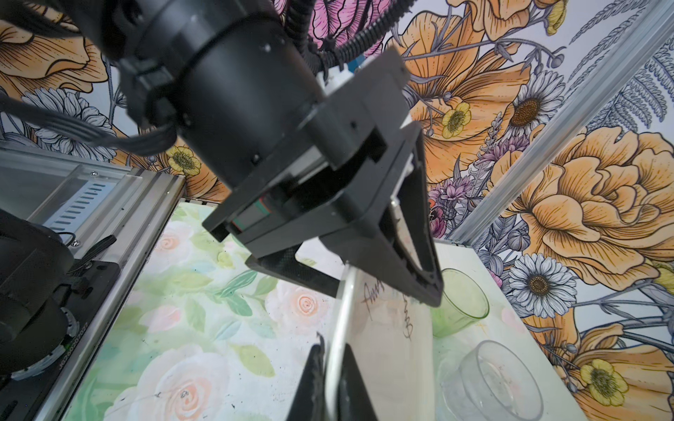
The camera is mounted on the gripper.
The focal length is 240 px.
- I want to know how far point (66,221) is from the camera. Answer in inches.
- around 13.7 inches
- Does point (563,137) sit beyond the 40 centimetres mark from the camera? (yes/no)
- yes
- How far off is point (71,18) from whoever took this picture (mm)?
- around 70 millimetres
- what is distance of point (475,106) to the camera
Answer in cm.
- around 45.3 centimetres
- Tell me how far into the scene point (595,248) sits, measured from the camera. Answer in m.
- around 0.431 metres
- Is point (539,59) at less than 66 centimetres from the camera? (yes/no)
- yes
